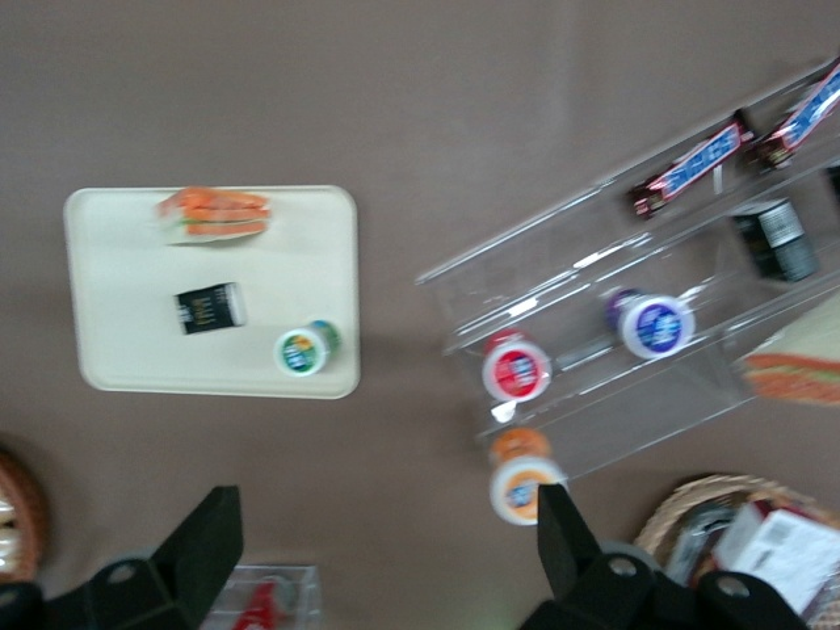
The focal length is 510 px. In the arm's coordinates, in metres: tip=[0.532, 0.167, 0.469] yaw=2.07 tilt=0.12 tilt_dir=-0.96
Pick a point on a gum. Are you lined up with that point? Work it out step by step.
Gum: pixel (305, 349)
Going straight down, the gripper lands at: (464, 303)
Offset right in the image ≈ -0.174 m
Offset up in the image ≈ -0.039 m
Image right, in the arm's axes = (cos(yaw), sin(yaw)) = (cos(2.07), sin(2.07)) = (-0.479, 0.878)
Image up, in the arm's axes = (-sin(yaw), cos(yaw)) = (-0.878, -0.479)
Move = offset right × image right + offset up × image up = -0.174 × (-0.479, 0.878) + (-0.039) × (-0.878, -0.479) = (0.118, -0.134) m
New position = tip + move = (0.532, 0.167) + (0.118, -0.134) = (0.650, 0.033) m
Distance to move = √(0.118² + (-0.134)²) = 0.179 m
Lined up (within 0.02 m)? 0.179 ≥ 0.02, so no
